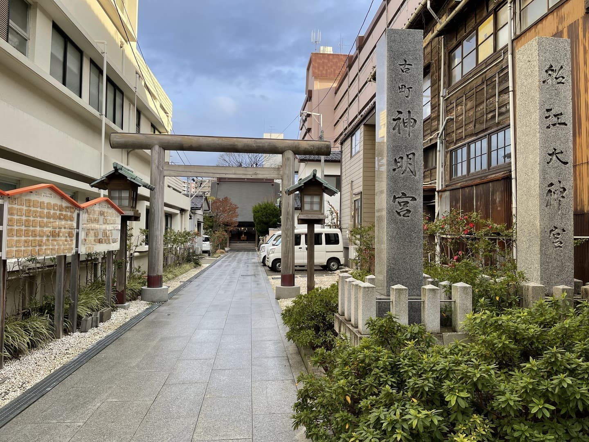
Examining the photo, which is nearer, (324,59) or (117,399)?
(117,399)

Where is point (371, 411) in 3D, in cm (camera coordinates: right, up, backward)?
(48, -119, -240)

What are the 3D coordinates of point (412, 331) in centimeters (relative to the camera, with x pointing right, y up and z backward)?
(96, -90, -310)

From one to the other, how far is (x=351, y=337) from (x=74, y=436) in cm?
271

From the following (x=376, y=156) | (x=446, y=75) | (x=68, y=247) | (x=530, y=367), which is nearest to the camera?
(x=530, y=367)

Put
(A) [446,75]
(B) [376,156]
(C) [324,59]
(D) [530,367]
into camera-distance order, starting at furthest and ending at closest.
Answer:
(C) [324,59] > (A) [446,75] > (B) [376,156] > (D) [530,367]

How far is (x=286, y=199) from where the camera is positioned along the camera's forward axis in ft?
35.4

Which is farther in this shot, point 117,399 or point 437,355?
point 117,399

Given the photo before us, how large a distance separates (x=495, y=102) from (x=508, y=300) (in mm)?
6866

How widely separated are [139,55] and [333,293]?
14174 millimetres

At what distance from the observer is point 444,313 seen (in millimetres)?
4359

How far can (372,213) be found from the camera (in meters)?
15.4

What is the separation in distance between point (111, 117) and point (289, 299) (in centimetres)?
767

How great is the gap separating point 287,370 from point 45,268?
500 centimetres

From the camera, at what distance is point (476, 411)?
2.52 m

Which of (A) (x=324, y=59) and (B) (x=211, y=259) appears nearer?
(B) (x=211, y=259)

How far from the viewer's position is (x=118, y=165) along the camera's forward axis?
8.47 meters

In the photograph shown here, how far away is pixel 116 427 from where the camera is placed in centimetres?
344

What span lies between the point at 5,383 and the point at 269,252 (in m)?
14.3

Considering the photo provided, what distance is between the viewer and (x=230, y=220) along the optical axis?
38438 millimetres

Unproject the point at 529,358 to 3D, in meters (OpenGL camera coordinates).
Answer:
(1.61, -0.94, -2.62)

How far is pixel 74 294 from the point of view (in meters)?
6.38

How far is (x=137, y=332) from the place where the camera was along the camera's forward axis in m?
6.83
